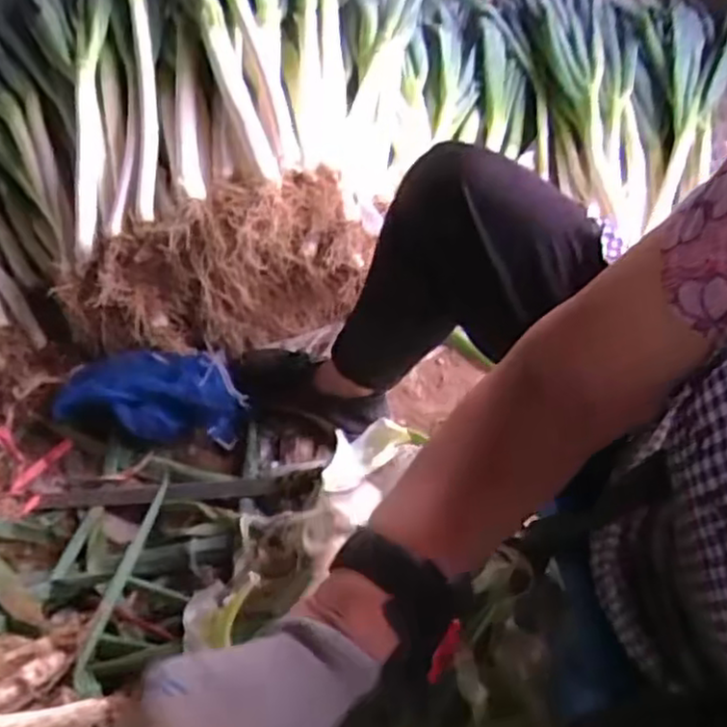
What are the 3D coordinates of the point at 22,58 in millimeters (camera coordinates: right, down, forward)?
(-520, -463, 1119)

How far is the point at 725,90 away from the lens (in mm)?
1286

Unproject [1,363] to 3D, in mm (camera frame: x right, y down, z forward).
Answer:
(-495, 1, 975)

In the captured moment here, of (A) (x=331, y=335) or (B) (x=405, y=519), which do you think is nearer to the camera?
(B) (x=405, y=519)

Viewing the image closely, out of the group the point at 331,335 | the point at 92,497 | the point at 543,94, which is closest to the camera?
the point at 92,497

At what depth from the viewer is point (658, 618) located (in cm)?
40.7

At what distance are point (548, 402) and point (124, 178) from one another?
0.745 m

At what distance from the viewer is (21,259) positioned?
43.06 inches

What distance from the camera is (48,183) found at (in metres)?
1.108

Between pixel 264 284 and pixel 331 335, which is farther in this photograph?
pixel 331 335

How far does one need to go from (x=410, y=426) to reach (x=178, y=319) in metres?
0.346

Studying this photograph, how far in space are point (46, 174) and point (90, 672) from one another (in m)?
0.775

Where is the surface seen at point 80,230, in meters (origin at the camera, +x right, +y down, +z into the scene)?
(-0.434, -0.202, 1.106)

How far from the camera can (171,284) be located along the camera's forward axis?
92.6cm

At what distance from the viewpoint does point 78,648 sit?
654 millimetres

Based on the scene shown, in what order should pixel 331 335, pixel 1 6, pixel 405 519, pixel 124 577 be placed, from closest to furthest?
pixel 405 519 → pixel 124 577 → pixel 331 335 → pixel 1 6

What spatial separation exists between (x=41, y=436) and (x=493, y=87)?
37.77 inches

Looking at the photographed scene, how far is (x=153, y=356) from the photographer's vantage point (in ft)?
3.032

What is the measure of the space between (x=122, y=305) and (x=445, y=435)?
0.659m

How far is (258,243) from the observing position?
0.877m

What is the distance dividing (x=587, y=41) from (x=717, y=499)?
4.073 ft

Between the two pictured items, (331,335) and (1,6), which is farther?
(1,6)

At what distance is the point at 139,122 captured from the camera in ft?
3.167
